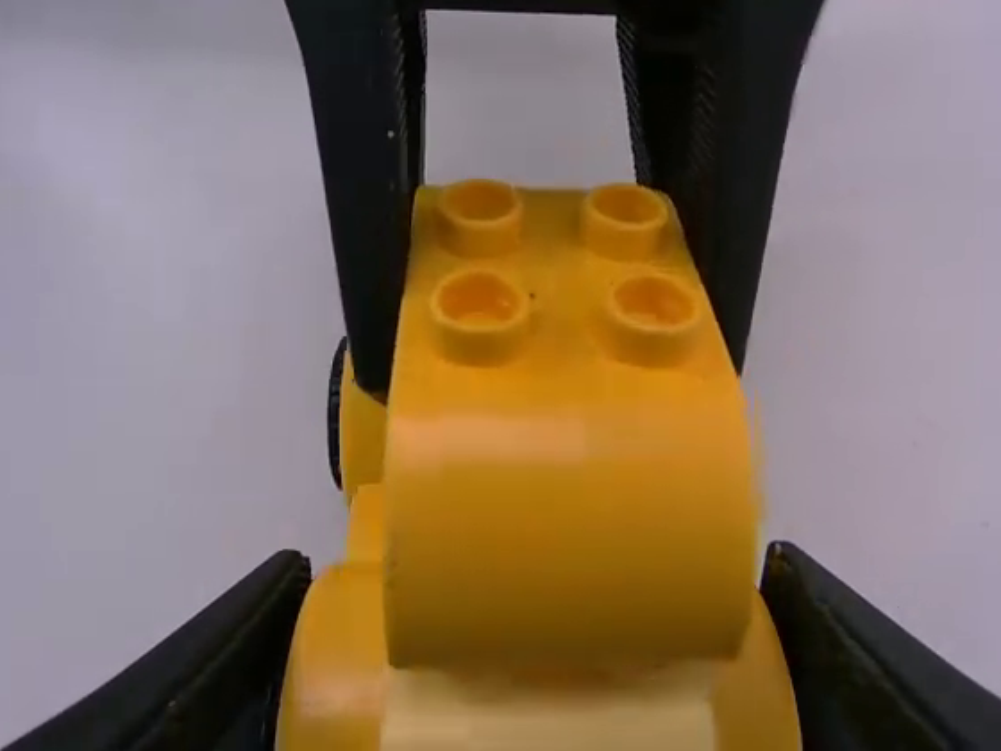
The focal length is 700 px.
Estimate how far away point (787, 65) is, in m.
0.071
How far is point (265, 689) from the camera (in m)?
0.079
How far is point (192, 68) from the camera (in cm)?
23.9
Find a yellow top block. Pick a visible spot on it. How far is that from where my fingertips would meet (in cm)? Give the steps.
Where the fingertips would meet: pixel (532, 587), depth ≈ 9.5 cm
Yellow top block: pixel (571, 492), depth ≈ 5.8 cm
Forward = object depth − fingertip depth = 5.8 − 9.5 = -3.7 cm
Right of the fingertips ≈ 0.3 cm
Down from the fingertips ≈ -2.1 cm
Straight-line distance = √(forward² + right² + down²) = √((-3.7)² + 0.3² + (-2.1)²) = 4.3 cm
